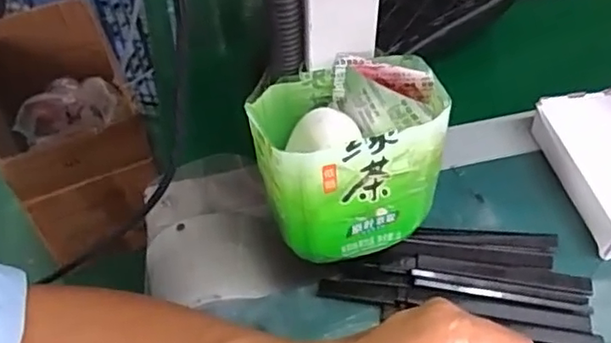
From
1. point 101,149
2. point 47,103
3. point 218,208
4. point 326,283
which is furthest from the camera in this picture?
point 47,103

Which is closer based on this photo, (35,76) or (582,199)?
(582,199)

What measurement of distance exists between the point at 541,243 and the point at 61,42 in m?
1.118

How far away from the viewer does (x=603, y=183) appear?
47.7 cm

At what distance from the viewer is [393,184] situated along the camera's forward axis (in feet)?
1.129

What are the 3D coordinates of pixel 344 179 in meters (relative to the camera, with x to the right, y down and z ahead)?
(0.021, 0.004, 0.330)

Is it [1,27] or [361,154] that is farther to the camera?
[1,27]

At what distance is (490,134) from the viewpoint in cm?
49.9

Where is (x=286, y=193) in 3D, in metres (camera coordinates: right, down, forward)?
(-0.011, 0.012, 0.338)

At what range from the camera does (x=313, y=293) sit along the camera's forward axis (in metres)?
0.408

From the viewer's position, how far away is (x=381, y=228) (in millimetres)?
365

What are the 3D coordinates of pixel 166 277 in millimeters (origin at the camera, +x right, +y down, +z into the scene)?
(-97, 74, 425)

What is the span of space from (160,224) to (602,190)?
0.339 metres

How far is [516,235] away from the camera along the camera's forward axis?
431 millimetres

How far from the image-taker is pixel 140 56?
152.3cm

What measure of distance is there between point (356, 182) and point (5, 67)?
125.9 centimetres

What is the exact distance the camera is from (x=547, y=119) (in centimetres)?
47.7

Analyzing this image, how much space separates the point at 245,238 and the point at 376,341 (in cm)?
17.6

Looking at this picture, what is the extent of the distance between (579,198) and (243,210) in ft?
0.815

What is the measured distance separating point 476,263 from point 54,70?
1.189 m

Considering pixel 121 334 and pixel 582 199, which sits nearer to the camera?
pixel 121 334

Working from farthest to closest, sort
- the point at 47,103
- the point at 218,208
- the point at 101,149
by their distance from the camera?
1. the point at 47,103
2. the point at 101,149
3. the point at 218,208

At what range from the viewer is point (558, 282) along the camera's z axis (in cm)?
40.3
